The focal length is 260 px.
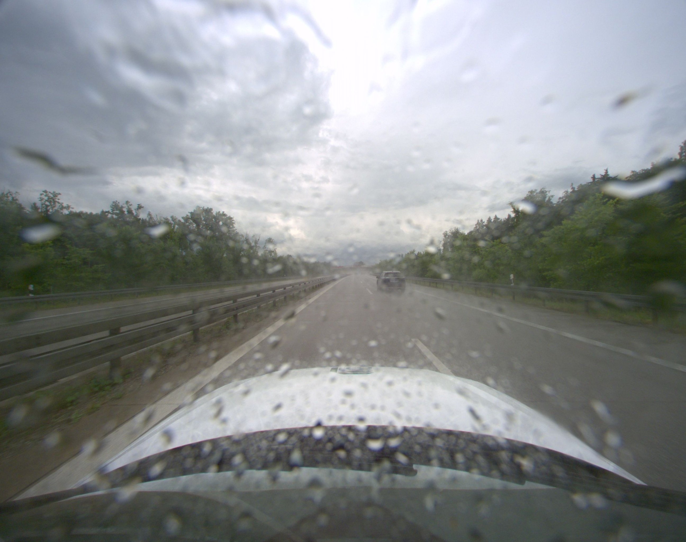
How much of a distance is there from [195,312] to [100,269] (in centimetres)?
2044

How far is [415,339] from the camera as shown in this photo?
570 centimetres

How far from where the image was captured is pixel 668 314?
8595 mm

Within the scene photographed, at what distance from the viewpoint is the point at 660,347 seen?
4.94m

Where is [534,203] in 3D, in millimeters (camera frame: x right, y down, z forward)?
(37036, -12937, 50981)

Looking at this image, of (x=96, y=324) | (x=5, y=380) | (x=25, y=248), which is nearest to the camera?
(x=5, y=380)

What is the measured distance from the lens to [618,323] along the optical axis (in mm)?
7103

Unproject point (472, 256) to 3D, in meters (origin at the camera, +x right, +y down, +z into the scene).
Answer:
(11.52, -1.18, 23.69)

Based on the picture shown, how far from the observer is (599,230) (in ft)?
41.6

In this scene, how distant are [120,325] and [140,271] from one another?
2404 centimetres

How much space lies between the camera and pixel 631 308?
8903mm

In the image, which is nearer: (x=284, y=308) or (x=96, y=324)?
(x=96, y=324)

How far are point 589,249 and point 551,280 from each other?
11.3ft

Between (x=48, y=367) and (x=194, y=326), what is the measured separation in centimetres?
255

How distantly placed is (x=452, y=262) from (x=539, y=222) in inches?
1484

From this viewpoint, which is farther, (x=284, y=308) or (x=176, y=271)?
(x=176, y=271)

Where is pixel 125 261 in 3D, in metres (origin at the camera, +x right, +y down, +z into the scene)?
(-18.66, -0.64, 21.51)

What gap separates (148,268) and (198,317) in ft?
76.9

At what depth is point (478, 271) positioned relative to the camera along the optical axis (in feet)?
71.5

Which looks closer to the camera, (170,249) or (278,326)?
(278,326)

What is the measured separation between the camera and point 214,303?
6.76 m

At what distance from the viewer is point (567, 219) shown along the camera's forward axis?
1395 centimetres

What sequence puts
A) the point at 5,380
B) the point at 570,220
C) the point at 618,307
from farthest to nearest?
the point at 570,220 → the point at 618,307 → the point at 5,380
